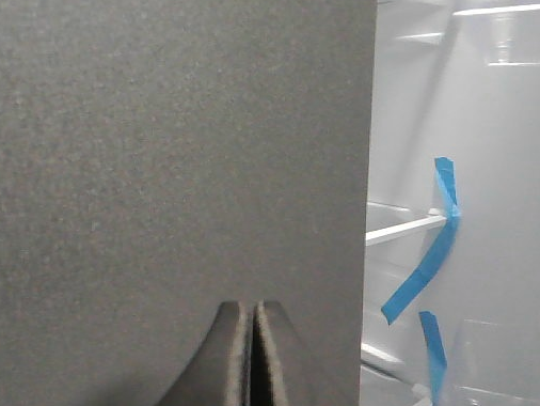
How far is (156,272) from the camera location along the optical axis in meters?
0.207

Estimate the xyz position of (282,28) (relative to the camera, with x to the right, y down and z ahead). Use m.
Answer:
(0.005, -0.076, 0.227)

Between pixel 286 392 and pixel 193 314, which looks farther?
pixel 193 314

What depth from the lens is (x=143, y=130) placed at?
7.59 inches

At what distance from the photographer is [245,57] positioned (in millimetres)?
219

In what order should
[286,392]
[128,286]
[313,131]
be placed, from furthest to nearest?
[313,131] → [128,286] → [286,392]

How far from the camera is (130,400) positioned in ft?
0.679

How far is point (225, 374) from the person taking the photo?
0.085 metres

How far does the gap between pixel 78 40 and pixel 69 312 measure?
94 mm

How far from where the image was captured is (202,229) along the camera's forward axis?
218mm

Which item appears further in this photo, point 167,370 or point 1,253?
point 167,370

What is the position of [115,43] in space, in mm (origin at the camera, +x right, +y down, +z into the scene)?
(-54, -56, 183)

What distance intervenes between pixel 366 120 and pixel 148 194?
5.14 inches

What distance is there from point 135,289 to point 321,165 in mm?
109

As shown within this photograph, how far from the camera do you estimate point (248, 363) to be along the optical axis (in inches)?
4.37

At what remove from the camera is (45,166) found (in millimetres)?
171

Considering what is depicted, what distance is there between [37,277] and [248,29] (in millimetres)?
126

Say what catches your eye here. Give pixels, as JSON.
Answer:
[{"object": "clear plastic bin", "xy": [507, 383]}]
